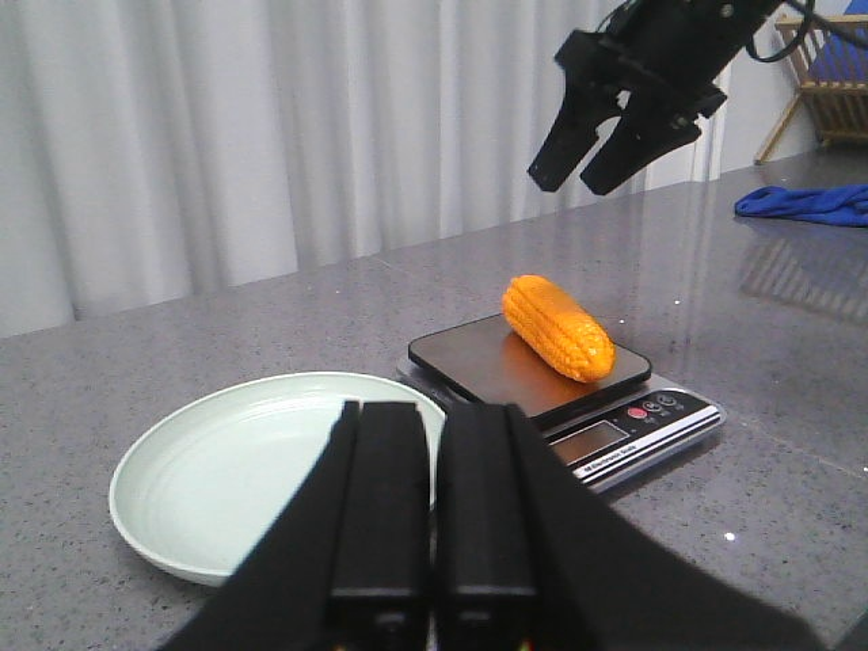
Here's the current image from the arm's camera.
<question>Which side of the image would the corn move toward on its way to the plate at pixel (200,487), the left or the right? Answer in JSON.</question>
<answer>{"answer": "left"}</answer>
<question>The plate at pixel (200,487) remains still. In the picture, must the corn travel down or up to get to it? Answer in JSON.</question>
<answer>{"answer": "down"}</answer>
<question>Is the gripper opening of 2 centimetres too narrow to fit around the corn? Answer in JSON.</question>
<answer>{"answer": true}</answer>
